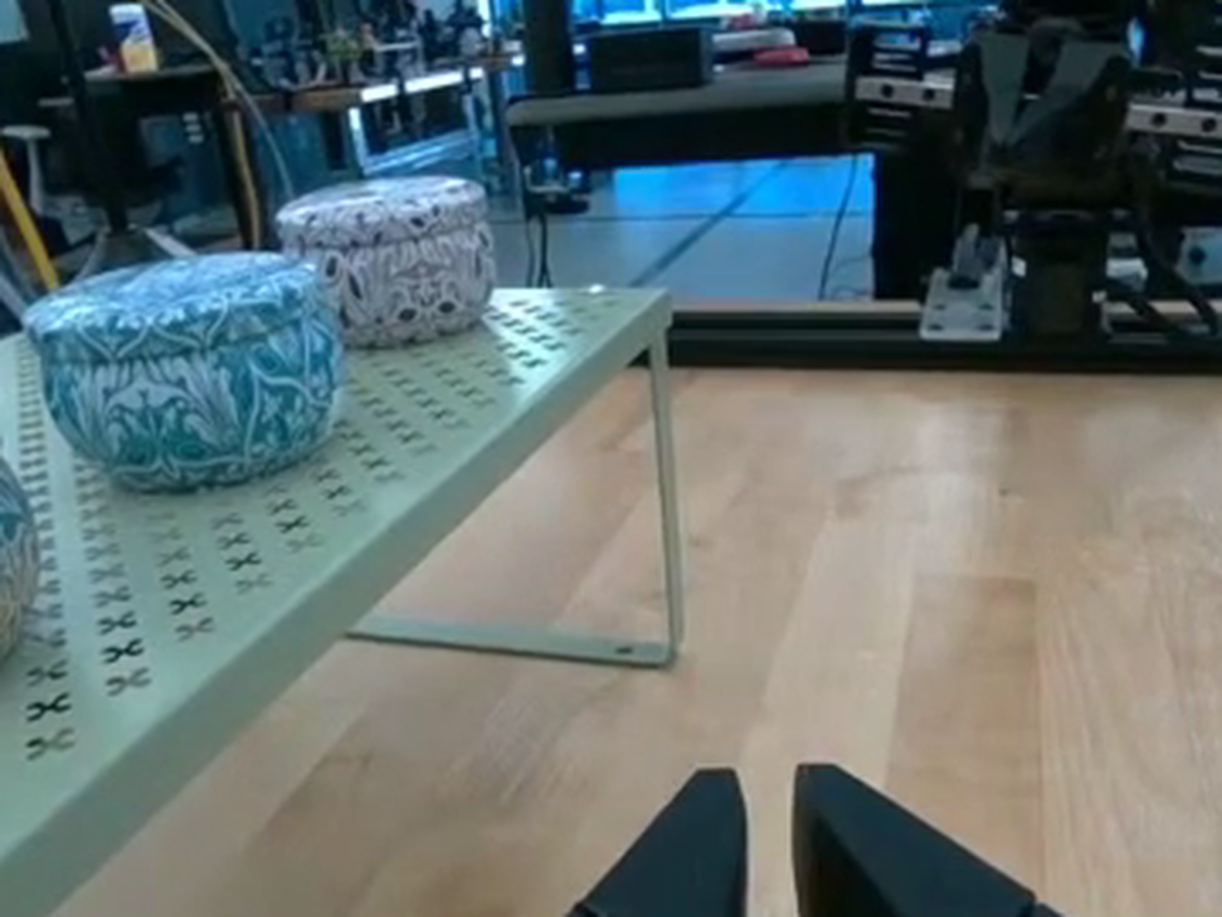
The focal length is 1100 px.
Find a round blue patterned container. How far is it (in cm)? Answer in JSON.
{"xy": [188, 348], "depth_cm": 21.2}
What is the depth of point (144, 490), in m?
0.231
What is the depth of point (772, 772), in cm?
35.2
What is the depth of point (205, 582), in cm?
19.0
